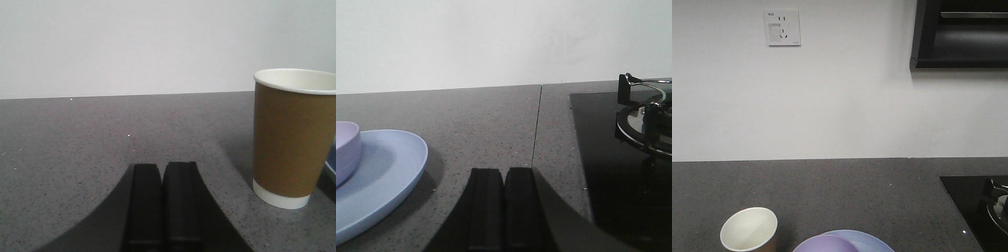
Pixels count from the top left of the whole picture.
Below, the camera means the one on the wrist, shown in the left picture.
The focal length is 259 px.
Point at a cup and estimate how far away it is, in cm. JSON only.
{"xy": [292, 137], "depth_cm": 23.6}
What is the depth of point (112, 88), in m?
0.63
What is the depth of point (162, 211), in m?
0.08
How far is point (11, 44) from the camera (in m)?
0.57
